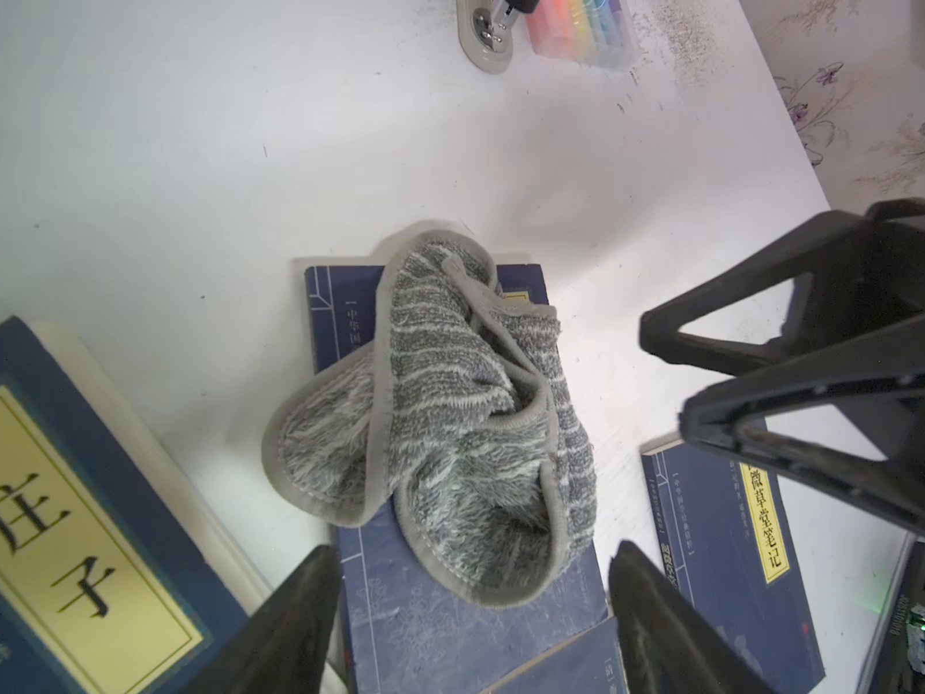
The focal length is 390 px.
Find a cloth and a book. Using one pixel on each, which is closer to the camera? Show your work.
Cloth: pixel (451, 421), depth: about 14.5 cm
Book: pixel (440, 619), depth: about 17.3 cm
Comparison: 14.5 < 17.3
Closer to the camera: cloth
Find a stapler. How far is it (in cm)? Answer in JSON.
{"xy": [485, 29], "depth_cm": 24.2}
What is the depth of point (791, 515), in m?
0.320
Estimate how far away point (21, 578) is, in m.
0.111
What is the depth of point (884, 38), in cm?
45.0
